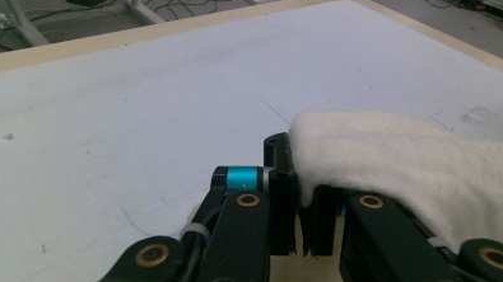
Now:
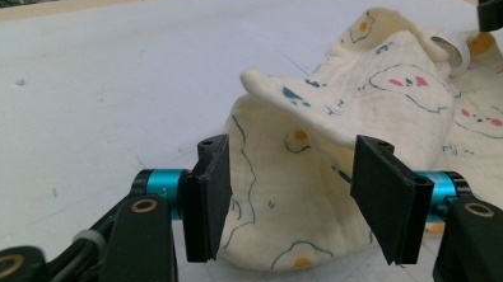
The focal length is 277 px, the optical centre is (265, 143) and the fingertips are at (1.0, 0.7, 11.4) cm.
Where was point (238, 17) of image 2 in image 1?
[218, 61]
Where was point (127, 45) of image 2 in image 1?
[111, 93]
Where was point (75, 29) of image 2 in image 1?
[61, 78]
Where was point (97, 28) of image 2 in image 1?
[82, 76]
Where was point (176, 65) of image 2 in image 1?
[159, 113]
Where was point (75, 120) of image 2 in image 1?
[62, 173]
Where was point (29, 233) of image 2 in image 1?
out of view
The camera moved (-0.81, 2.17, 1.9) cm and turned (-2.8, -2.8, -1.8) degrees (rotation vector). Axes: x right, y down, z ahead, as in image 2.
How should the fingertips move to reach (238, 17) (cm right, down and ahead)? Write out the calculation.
In image 1: (218, 61)
Lens distortion: small
With the camera's turn undone = (218, 61) rotated by (2.8, 2.8, 1.8) degrees = (234, 45)
Shift in y = 45 - 17 = 28 px
Pixels from centre = 45 - 143 = -98 px
Depth = (focal length * move down - pixels from centre * move ahead) / shift = (277 * 2.17 - (-98) * 1.9) / 28 = (601.09 - (-186.2)) / 28 = 787.29 / 28 = 28.1 cm
Right of the camera = (x - centre x) * depth / focal length = (238 - 265) * 28.1 / 277 = -2.7 cm
Down from the camera = (y - centre y) * depth / focal length = (17 - 143) * 28.1 / 277 = -12.8 cm
From the fingertips = (right, down, depth) - fingertips = (-2.7, -12.8, 28.1) - (1.0, 0.7, 11.4) = (-3.7, -13.5, 16.7) cm
Between the fingers? no
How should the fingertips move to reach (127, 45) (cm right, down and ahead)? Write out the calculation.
In image 1: (111, 93)
Lens distortion: small
With the camera's turn undone = (111, 93) rotated by (2.8, 2.8, 1.8) degrees = (129, 76)
Shift in y = 76 - 45 = 31 px
Pixels from centre = 76 - 143 = -67 px
Depth = (focal length * move down - pixels from centre * move ahead) / shift = (277 * 2.17 - (-67) * 1.9) / 31 = (601.09 - (-127.3)) / 31 = 728.39 / 31 = 23.5 cm
Right of the camera ~ -11.7 cm
Down from the camera ~ -8.5 cm
From the fingertips = (right, down, depth) - fingertips = (-11.7, -8.5, 23.5) - (1.0, 0.7, 11.4) = (-12.7, -9.2, 12.1) cm
Between the fingers? no
